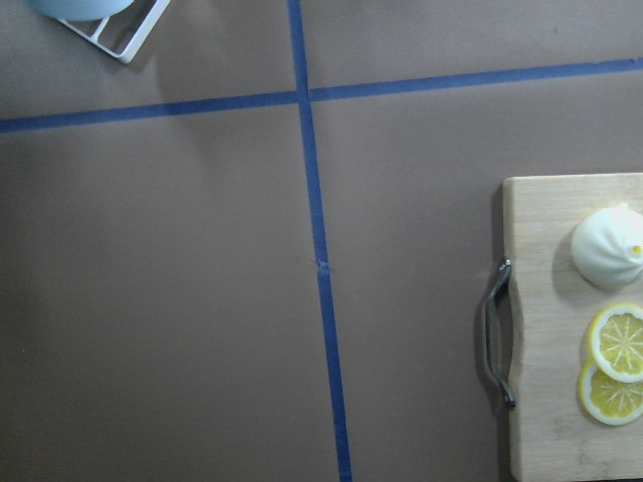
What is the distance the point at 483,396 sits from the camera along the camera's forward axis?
1.197 feet

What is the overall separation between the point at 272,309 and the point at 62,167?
19.3cm

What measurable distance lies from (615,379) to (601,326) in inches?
1.53

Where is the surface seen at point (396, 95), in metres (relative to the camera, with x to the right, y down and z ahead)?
(0.057, -0.114, 0.361)

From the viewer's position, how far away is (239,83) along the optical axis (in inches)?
14.07

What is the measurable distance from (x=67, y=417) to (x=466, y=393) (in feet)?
1.011

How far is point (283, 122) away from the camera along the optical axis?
0.359 metres

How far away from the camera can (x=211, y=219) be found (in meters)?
0.358

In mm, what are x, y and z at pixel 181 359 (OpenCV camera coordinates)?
(-108, 89, 359)

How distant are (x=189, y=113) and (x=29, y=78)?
0.124 m

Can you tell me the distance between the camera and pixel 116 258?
1.170ft

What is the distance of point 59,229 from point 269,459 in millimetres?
239

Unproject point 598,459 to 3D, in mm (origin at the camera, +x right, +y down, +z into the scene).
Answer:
(208, 162, 350)

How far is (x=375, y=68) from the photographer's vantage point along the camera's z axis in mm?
360

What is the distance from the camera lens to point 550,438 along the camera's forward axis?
350 millimetres

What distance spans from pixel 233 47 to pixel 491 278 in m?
0.267

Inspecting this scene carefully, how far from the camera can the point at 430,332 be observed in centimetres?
36.4

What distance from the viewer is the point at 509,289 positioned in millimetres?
359
